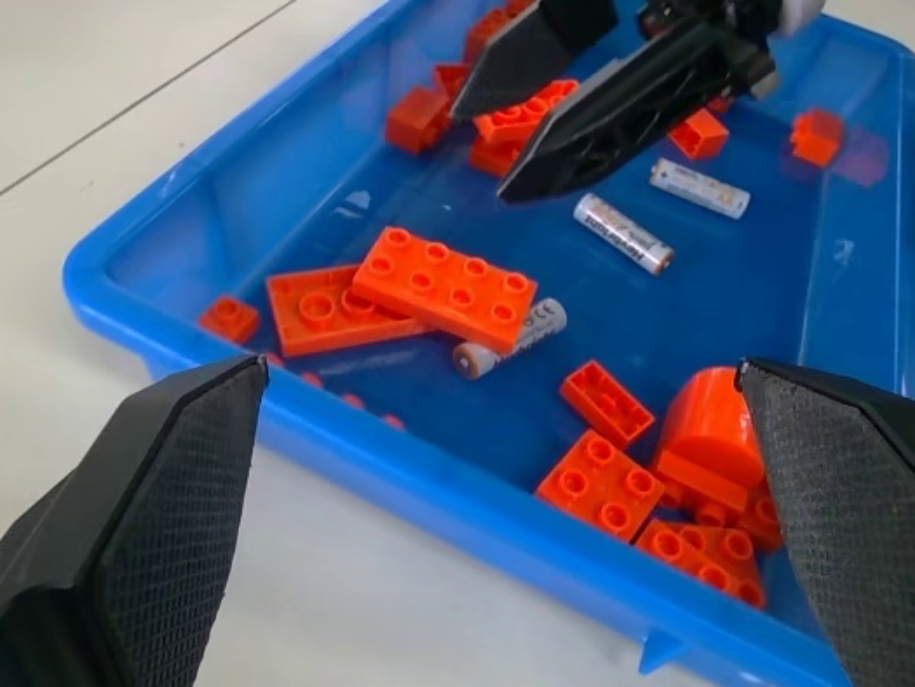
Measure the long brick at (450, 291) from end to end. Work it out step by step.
Real size ≈ 5.6 cm
Edge pixels: (367, 258), (524, 321)
Size in pixels = √((524 − 367)² + (321 − 258)²) = 169 px
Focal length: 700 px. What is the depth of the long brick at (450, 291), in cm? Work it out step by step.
Depth = focal length × real size ÷ size in pixels = 700 × 5.6 ÷ 169 = 23.2 cm
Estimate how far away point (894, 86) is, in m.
0.33
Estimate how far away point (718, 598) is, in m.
0.15
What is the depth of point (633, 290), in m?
0.28
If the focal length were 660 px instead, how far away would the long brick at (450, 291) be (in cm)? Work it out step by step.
Depth = focal length × real size ÷ size in pixels = 660 × 5.6 ÷ 169 = 21.9 cm
